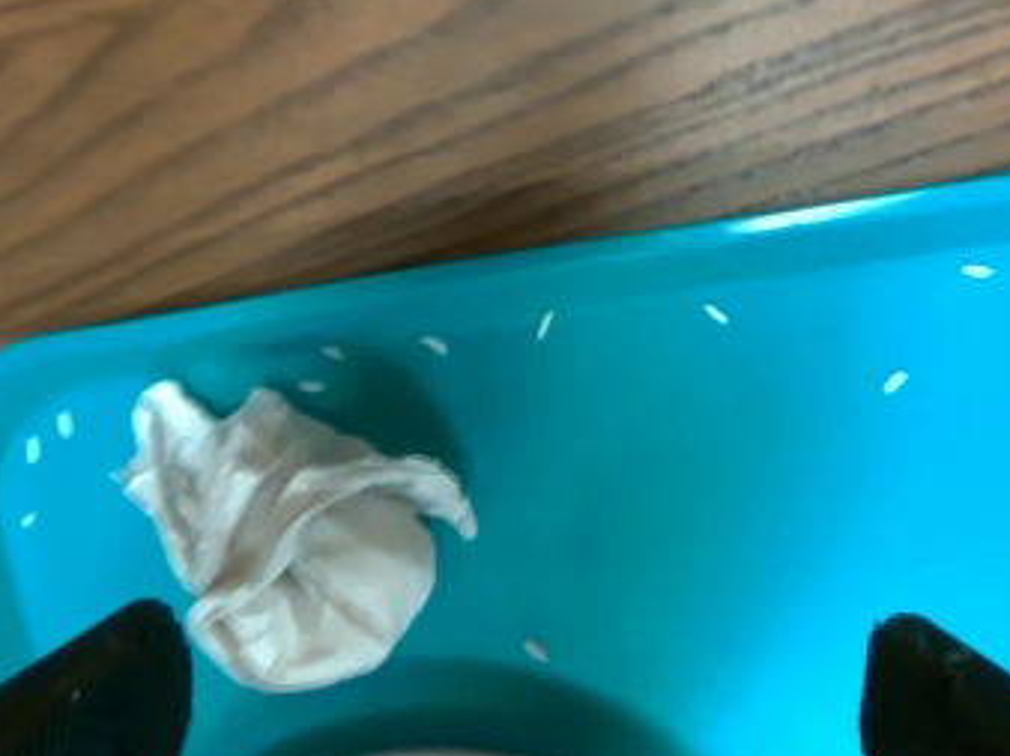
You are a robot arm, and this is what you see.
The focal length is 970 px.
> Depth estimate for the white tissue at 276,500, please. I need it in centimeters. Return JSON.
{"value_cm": 20}
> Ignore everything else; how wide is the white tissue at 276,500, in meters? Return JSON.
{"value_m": 0.08}
